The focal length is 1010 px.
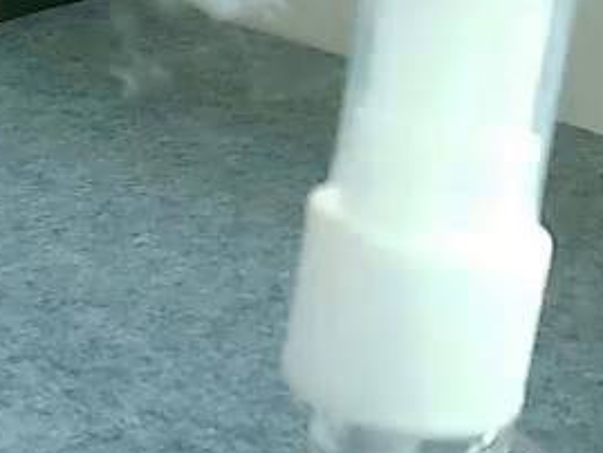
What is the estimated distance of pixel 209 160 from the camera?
532 millimetres

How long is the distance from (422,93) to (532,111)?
1.0 centimetres

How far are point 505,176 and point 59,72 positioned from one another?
1.926ft

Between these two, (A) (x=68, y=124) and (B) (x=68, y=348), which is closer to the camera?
(B) (x=68, y=348)

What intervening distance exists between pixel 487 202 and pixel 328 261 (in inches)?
0.62

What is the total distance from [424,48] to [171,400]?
0.299m

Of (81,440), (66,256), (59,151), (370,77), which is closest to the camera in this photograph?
(370,77)

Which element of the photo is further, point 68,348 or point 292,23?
point 292,23

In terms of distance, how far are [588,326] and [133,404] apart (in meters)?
0.173

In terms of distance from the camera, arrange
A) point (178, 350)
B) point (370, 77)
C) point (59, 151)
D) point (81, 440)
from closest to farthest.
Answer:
point (370, 77) → point (81, 440) → point (178, 350) → point (59, 151)

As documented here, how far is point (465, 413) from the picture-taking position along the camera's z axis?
3.67 inches

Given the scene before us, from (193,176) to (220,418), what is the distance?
0.187 m

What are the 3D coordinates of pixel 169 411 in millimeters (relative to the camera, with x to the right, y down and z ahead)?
(-46, 65, 362)

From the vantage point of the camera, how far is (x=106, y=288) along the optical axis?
437 millimetres

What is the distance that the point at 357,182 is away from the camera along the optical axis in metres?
0.091

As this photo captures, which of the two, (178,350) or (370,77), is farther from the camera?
(178,350)

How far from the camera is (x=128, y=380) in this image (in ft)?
1.249

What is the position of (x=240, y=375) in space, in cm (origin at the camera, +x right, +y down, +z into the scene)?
(-2.2, 5.5, 37.7)

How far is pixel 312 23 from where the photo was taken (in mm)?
656

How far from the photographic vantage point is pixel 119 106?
60.0 cm

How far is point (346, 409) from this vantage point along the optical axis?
9.5cm

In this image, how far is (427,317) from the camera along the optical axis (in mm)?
90

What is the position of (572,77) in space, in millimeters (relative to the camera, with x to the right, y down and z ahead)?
(142, -79, 530)
